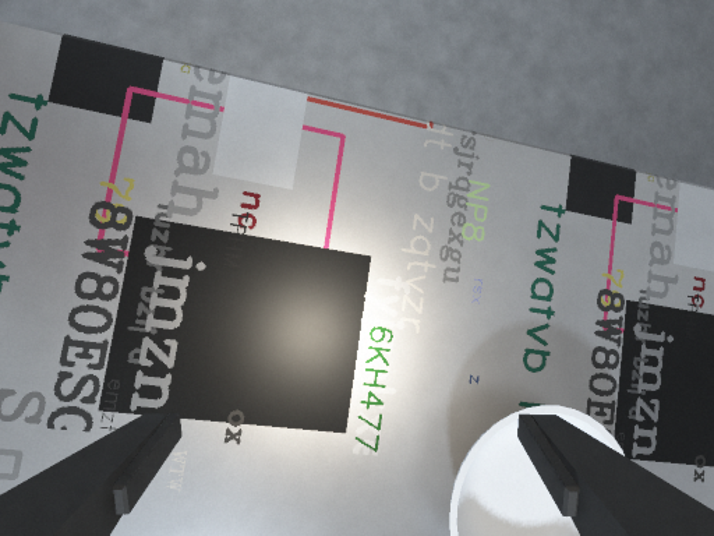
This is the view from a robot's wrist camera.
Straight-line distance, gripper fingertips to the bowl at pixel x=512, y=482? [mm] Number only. 144
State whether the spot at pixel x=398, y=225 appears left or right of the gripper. right
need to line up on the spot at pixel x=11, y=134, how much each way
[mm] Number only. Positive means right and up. -129, +62
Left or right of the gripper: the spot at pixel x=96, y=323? left
